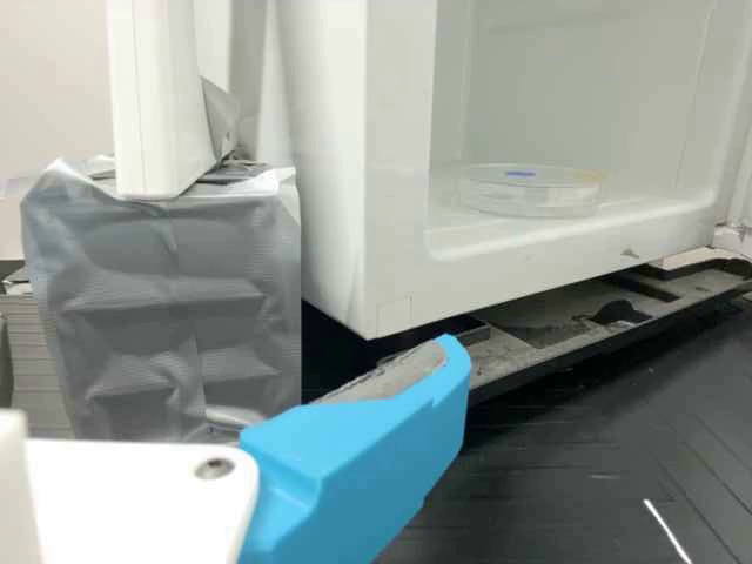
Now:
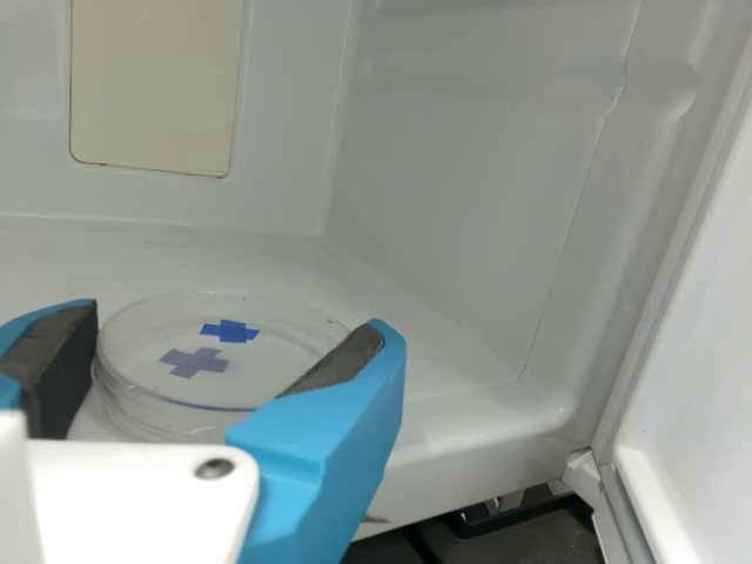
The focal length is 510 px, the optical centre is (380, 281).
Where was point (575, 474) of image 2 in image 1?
[720, 238]
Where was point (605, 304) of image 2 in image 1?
[730, 121]
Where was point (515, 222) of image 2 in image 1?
[651, 92]
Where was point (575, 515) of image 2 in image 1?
[722, 267]
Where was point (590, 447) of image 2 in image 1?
[726, 221]
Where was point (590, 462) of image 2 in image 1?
[729, 228]
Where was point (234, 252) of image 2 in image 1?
hidden
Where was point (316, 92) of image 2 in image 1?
[449, 48]
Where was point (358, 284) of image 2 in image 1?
hidden
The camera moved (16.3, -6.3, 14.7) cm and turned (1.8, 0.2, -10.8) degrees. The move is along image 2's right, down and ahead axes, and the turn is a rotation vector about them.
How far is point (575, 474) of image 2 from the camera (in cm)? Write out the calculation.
In image 1: (720, 238)
Lens distortion: small
Corrected for the turn = (720, 238) rotated by (-1.8, -0.2, 10.8) degrees = (718, 318)
Shift in y = 318 − 474 = -156 px
Pixels from centre = 318 − 281 = 37 px
Depth = (focal length × move down − pixels from centre × move ahead) ÷ shift = (510 × (-6.3) − 37 × 14.7) ÷ (-156) = (-3213 − 543.9) ÷ (-156) = -3756.9 ÷ (-156) = 24.1 cm
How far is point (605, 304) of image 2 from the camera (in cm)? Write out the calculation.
In image 1: (730, 121)
Lens distortion: small
Corrected for the turn = (730, 121) rotated by (-1.8, -0.2, 10.8) degrees = (747, 206)
Shift in x = 747 − 605 = 142 px
Pixels from centre = 747 − 380 = 367 px
Depth = (focal length × move right − pixels from centre × move ahead) ÷ shift = (510 × 16.3 − 367 × 14.7) ÷ 142 = (8313 − 5394.9) ÷ 142 = 2918.1 ÷ 142 = 20.6 cm
